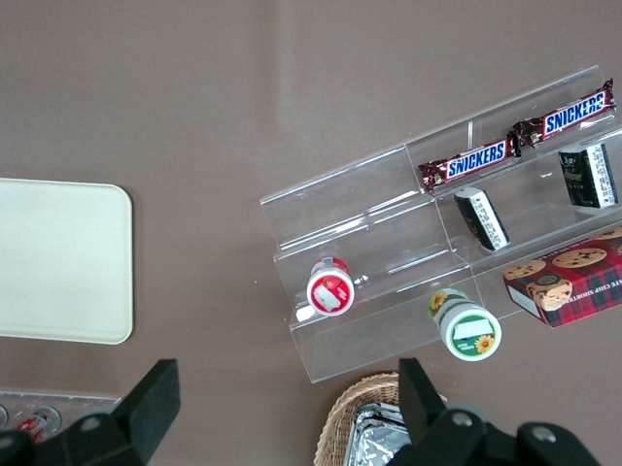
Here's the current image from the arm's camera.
How far is point [523, 314] from me, looking through this camera?
55.9 cm
How far does point [321, 442] lie from the point of view of this shot?
56.2 cm
How far is point [395, 316] to point [523, 314]?
18.7 cm
Checking: how far is point [412, 207] from my camera right now?
54.8 cm
depth from camera for point [396, 317]
54.6 cm
What's the camera depth reading for point [395, 316]?
54.9 cm
what is distance of point [201, 226] to the camera
57.8 cm
